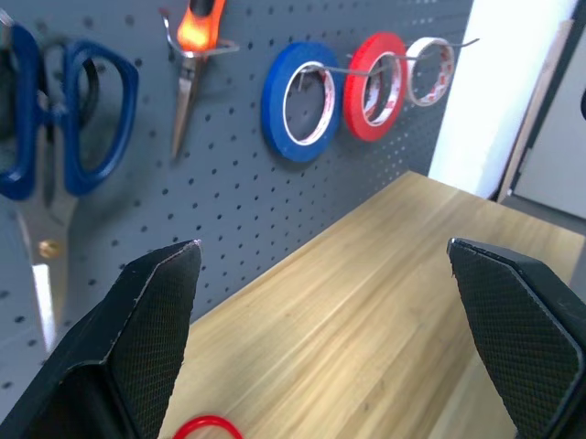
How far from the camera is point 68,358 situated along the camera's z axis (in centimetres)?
5.7

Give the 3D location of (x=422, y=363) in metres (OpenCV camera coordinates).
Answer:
(0.130, 0.143, 0.357)

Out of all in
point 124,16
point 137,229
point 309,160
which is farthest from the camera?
point 309,160

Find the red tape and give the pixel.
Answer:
(375, 74)

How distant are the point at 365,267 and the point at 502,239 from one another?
0.23 m

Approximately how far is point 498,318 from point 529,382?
1.4 centimetres

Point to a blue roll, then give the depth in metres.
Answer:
(298,101), 0.352 metres

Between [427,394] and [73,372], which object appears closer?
[73,372]

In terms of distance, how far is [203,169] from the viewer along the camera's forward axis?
0.995 feet

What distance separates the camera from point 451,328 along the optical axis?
39.2cm

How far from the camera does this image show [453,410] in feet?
1.05

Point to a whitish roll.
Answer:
(429, 69)

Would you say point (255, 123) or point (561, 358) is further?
point (255, 123)

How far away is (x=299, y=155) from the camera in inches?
14.59

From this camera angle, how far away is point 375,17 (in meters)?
0.40

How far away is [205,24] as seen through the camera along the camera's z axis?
22.7cm

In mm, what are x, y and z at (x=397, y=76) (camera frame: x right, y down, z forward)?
(125, -171, 423)

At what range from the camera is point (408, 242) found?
0.51 meters

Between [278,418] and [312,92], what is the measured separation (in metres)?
0.31
